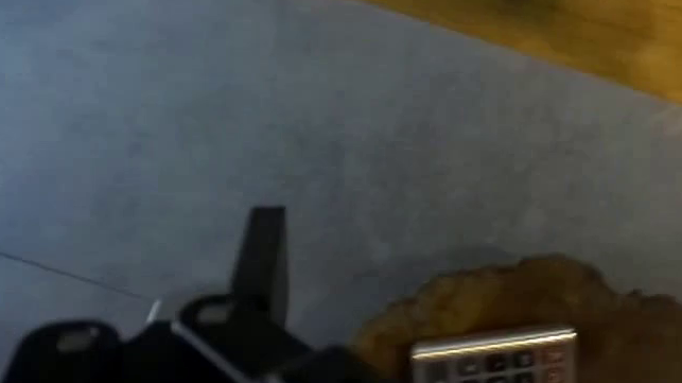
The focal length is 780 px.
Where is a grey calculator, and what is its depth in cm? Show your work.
Location: (511, 365)
Endpoints: (412, 380), (574, 361)
Size in the image = sqrt((574 - 412)^2 + (380 - 361)^2) = 163 px
True size: about 10.4 cm
Distance from the camera = focal length * true size / size in the image = 780 * 10.4 / 163 = 49.8 cm
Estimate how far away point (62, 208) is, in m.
0.500
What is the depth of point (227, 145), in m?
0.501
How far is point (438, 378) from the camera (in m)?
0.462
